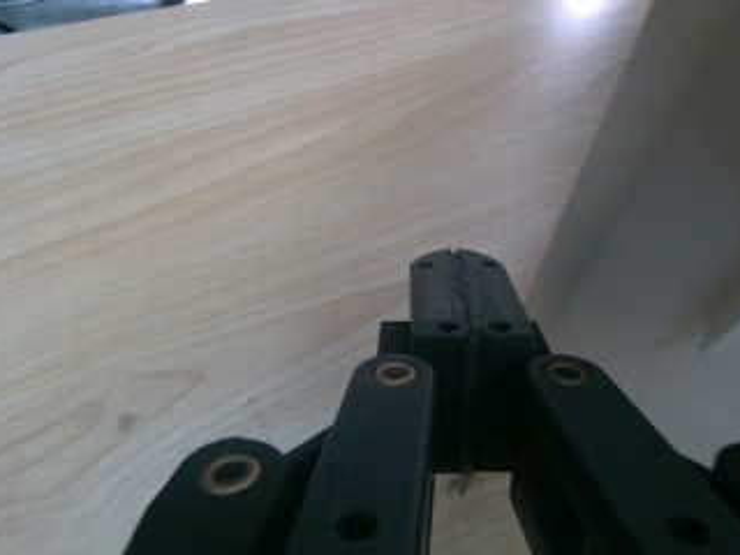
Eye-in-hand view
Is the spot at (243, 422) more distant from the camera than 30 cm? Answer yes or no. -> No
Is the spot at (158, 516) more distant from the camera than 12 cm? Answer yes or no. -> No
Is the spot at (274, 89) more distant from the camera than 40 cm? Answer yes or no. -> No
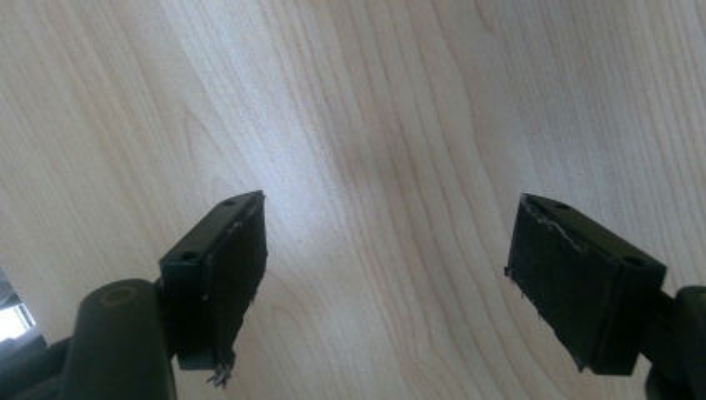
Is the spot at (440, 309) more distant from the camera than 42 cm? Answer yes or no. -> No
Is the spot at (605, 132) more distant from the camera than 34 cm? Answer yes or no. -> No
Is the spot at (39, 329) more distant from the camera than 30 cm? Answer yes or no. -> No
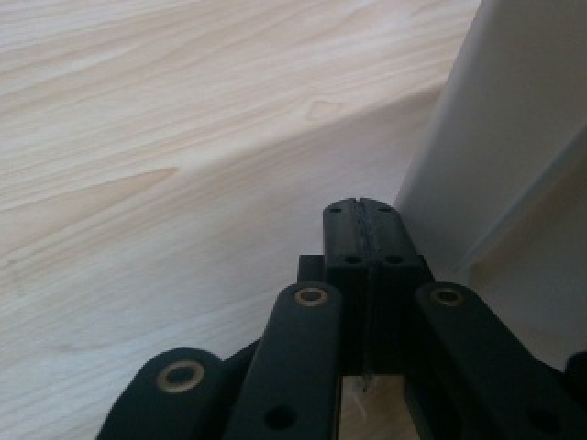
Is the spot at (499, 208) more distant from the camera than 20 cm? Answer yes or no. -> No
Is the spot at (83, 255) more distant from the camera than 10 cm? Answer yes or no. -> Yes
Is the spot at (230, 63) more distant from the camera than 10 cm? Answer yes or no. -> Yes
